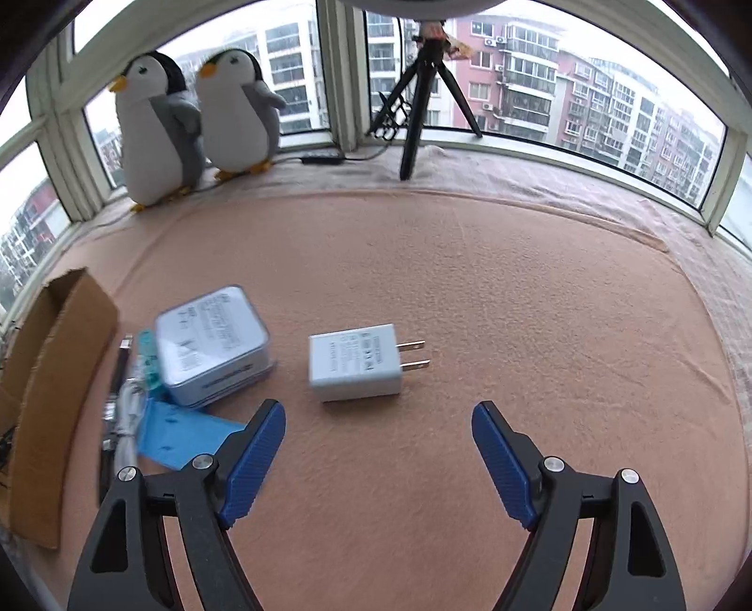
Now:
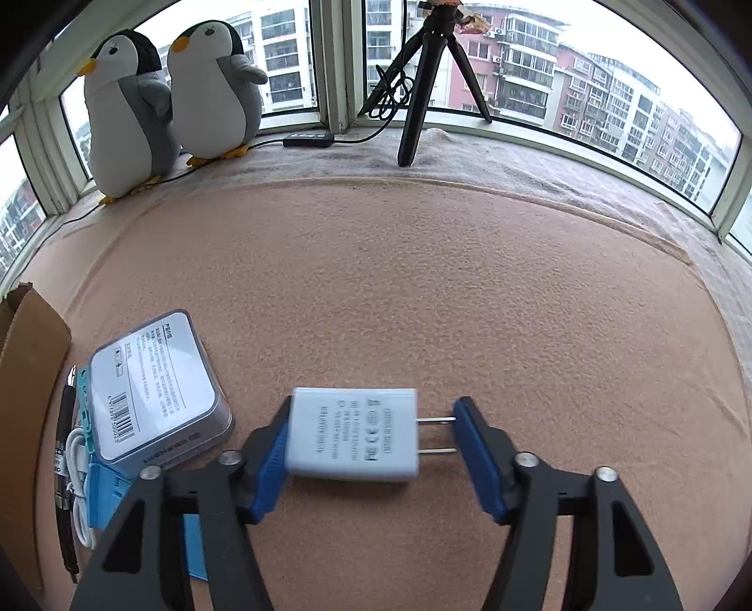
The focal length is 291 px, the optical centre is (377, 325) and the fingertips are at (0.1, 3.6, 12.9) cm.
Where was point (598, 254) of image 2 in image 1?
[566, 244]
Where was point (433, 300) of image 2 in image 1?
[423, 278]
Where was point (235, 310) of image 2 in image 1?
[272, 288]
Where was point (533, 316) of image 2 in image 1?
[503, 289]
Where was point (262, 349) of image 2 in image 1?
[296, 314]
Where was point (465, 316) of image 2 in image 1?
[448, 289]
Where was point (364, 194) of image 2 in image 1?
[372, 203]
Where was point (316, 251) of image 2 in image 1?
[335, 245]
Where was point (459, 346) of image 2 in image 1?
[443, 308]
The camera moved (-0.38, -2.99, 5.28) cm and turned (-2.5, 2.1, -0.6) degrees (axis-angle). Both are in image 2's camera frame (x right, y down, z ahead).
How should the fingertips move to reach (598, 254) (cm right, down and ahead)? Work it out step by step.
Same point in image 1: (566, 244)
Lens distortion: too large to triangulate
Estimated depth: about 18.9 cm
Right of the camera: about 18.9 cm
Down from the camera: about -6.1 cm
Offset = (right, down, depth) - fingertips = (18.9, -6.1, 18.9) - (0.1, 3.6, 12.9) = (18.8, -9.7, 6.0) cm
Would the fingertips close on that exact spot? no
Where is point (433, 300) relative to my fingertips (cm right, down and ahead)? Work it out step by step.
Same point in image 1: (423, 278)
Lens distortion: small
Without the rotation = (423, 278) rotated by (2.5, -2.1, 0.6) degrees = (413, 266)
Shift in y = 266 - 300 = -34 px
Pixels from centre = 266 - 325 = -59 px
Depth = (focal length * move down - pixels from centre * move ahead) / shift = (291 * (-2.99) - (-59) * 5.28) / (-34) = (-870.09 - (-311.52)) / (-34) = -558.57 / (-34) = 16.4 cm
Right of the camera = (x - centre x) * depth / focal length = (433 - 377) * 16.4 / 291 = 3.2 cm
Down from the camera = (y - centre y) * depth / focal length = (300 - 325) * 16.4 / 291 = -1.4 cm
Offset = (right, down, depth) - fingertips = (3.2, -1.4, 16.4) - (0.1, 3.6, 12.9) = (3.1, -5.0, 3.5) cm
Would the fingertips close on that exact spot? no
